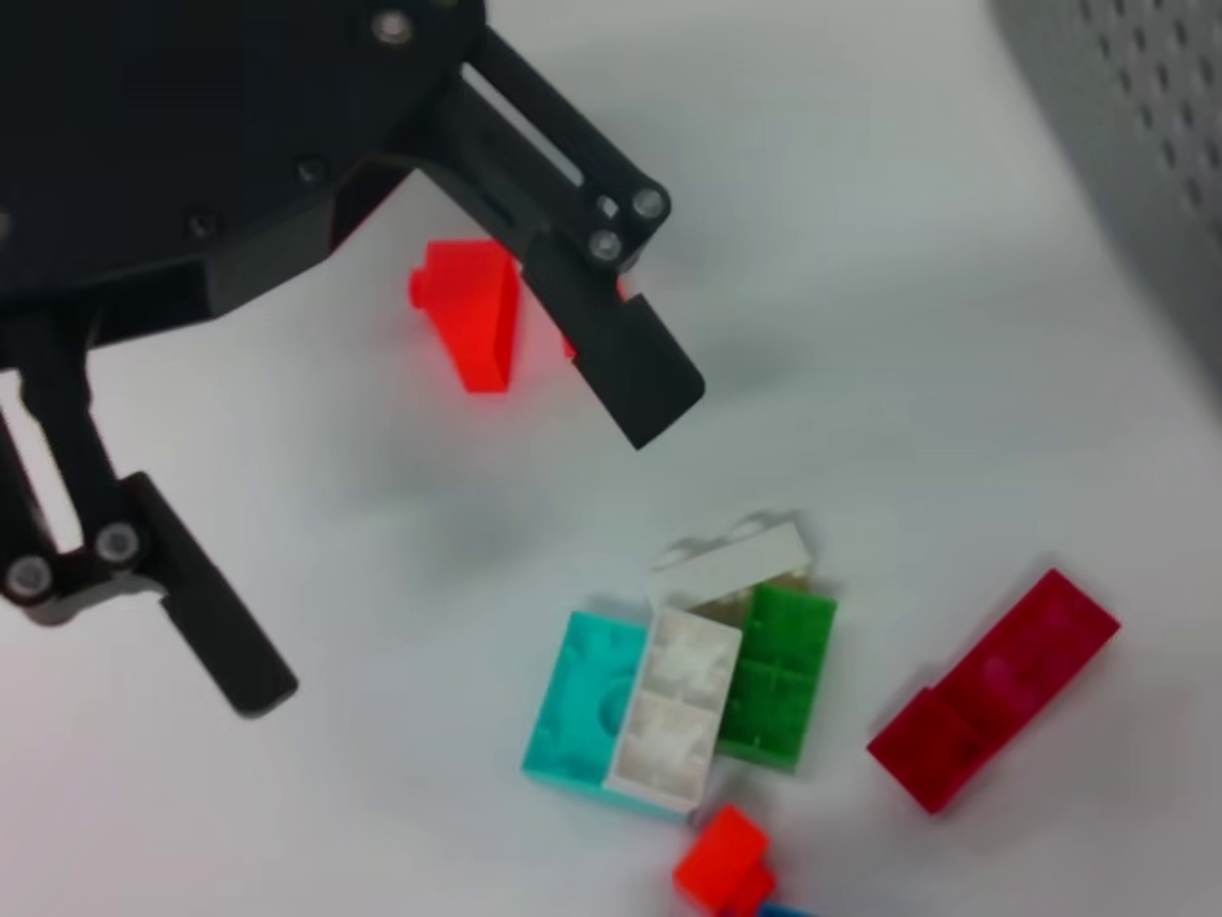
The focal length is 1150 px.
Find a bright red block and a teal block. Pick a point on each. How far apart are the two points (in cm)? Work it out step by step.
Bright red block: at (961, 721), depth ≈ 20.3 cm
Teal block: at (569, 749), depth ≈ 20.5 cm
Difference in the image plane ≈ 6.9 cm
Depth difference = 20.5 − 20.3 = 0.2 cm
Total distance = √(difference in the image plane² + depth difference²) = √(6.9² + 0.2²) = 6.9 cm
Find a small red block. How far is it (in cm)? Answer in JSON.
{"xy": [722, 874], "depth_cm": 19.1}
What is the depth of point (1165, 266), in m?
0.234
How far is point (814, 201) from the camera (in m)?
0.272
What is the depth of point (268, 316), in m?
0.273
